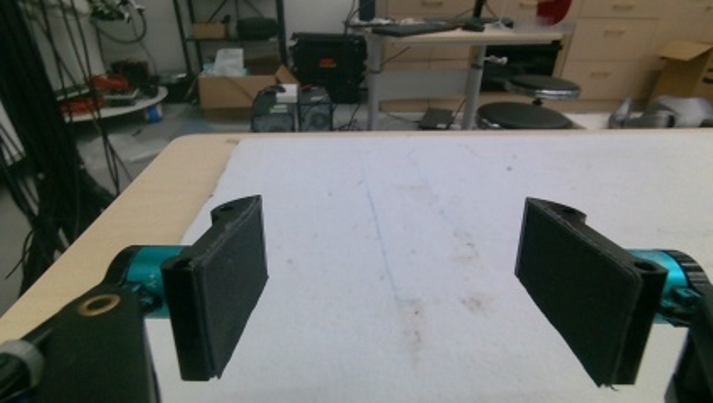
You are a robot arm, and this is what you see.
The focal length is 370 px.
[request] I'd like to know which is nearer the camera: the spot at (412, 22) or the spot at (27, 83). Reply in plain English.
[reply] Comparing the spot at (412, 22) and the spot at (27, 83), the smaller distance from the camera belongs to the spot at (27, 83).
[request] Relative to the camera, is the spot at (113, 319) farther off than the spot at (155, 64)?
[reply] No
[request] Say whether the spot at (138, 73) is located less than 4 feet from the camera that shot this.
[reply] No
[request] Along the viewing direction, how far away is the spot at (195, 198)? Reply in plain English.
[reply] The range from the camera to the spot at (195, 198) is 1.1 feet.
